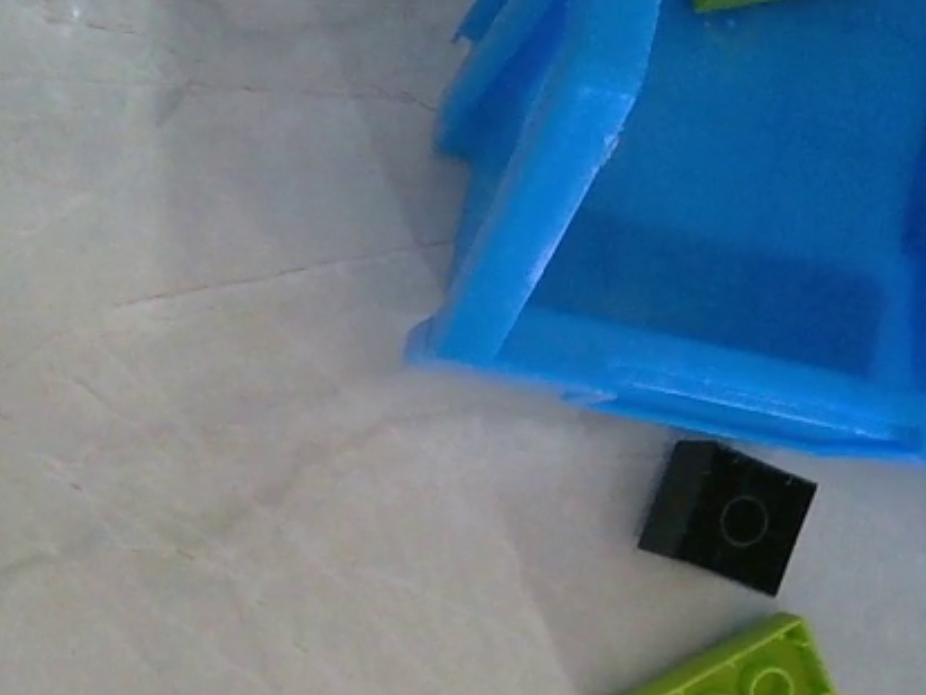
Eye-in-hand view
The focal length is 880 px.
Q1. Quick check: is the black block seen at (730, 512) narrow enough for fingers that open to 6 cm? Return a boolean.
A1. true

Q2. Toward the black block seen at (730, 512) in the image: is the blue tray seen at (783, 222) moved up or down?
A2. down

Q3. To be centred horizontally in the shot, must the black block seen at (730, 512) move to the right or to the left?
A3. left

